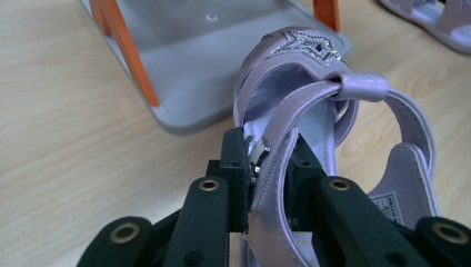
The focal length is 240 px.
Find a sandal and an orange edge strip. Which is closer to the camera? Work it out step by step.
Sandal: pixel (291, 100), depth ≈ 8.5 cm
Orange edge strip: pixel (322, 13), depth ≈ 29.6 cm
Comparison: 8.5 < 29.6
Answer: sandal
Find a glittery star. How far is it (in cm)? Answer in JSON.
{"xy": [308, 43], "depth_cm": 13.3}
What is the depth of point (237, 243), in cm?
11.5
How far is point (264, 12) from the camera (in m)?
0.306
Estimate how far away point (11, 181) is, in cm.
16.2
